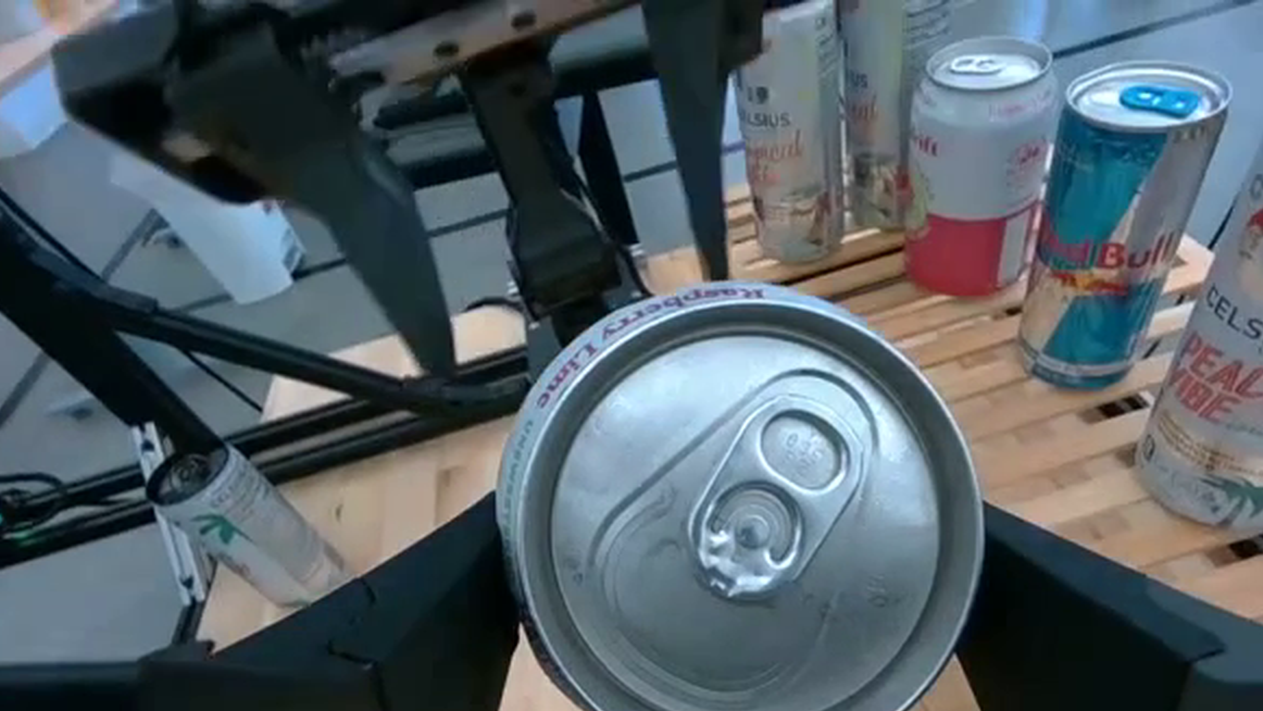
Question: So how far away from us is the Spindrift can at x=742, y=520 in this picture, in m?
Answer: Close to 0.089m.

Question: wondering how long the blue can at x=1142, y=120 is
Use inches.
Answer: Maybe 5.5in.

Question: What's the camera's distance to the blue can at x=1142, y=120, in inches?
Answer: The blue can at x=1142, y=120 sits about 9.7in away.

